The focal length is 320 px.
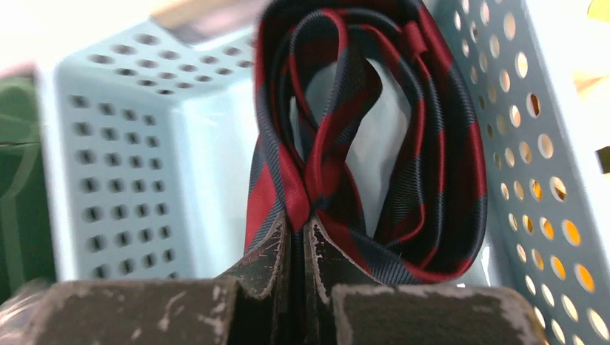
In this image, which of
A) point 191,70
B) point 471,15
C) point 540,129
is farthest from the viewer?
point 191,70

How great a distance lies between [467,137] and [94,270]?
0.18 meters

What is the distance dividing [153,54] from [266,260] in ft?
0.43

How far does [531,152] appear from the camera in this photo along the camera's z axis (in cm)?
11.6

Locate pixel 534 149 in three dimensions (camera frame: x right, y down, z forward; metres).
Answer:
(0.083, -0.008, 0.114)

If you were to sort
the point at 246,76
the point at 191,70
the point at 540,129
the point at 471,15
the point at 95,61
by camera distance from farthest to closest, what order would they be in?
the point at 246,76
the point at 191,70
the point at 95,61
the point at 471,15
the point at 540,129

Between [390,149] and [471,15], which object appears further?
[390,149]

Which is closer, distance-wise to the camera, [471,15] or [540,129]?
[540,129]

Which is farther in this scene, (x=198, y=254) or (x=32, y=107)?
(x=198, y=254)

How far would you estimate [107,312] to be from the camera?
0.102ft

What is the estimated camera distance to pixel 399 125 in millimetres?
182

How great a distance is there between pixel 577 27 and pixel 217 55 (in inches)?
6.32

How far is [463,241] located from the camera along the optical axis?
0.14 meters

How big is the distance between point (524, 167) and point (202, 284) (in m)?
0.13

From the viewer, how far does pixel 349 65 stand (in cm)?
13.6

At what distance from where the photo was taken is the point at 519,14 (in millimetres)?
103

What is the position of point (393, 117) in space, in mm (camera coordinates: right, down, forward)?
(51, -32, 183)

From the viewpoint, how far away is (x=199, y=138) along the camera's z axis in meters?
0.22

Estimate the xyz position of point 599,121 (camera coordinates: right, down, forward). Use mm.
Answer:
(103, -18, 110)

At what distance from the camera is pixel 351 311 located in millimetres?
31

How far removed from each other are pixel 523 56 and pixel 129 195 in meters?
0.19

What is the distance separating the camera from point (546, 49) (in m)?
0.10

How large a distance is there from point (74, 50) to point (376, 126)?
6.24 inches
